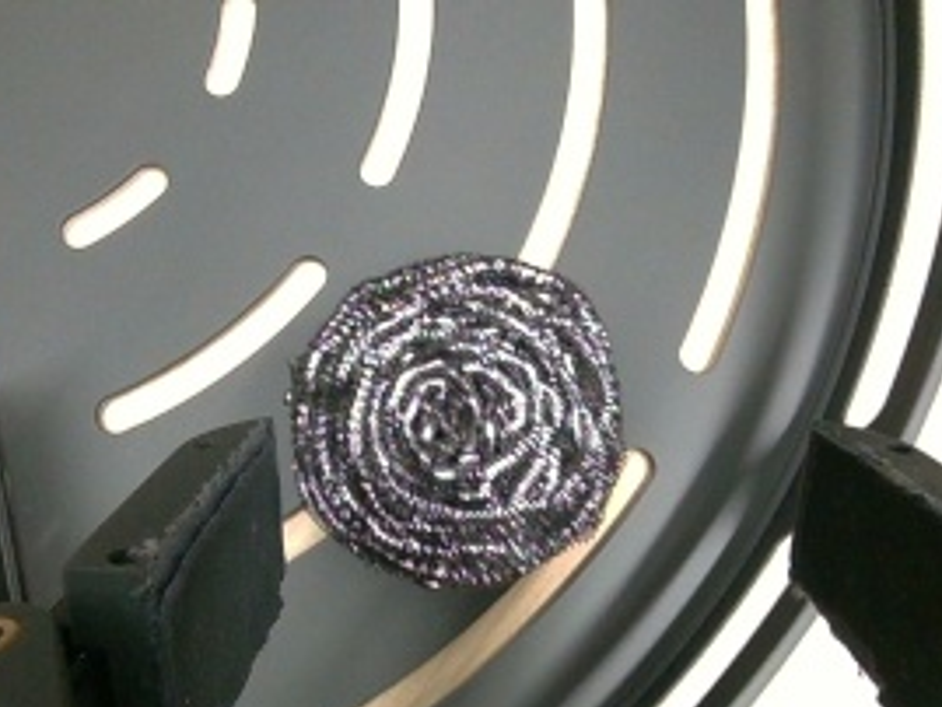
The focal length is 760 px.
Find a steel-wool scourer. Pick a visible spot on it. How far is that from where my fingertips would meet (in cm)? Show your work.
Where the fingertips would meet: pixel (537, 470), depth ≈ 11.4 cm
Steel-wool scourer: pixel (460, 418), depth ≈ 12.0 cm
Ahead = object depth - fingertip depth = 12.0 - 11.4 = 0.6 cm
Right of the fingertips ≈ -1.2 cm
Down from the fingertips ≈ -0.8 cm
Distance = √(ahead² + right² + down²) = √(0.6² + (-1.2)² + (-0.8)²) = 1.6 cm
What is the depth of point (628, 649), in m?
0.156
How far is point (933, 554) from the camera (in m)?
0.076
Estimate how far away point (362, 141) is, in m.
0.169
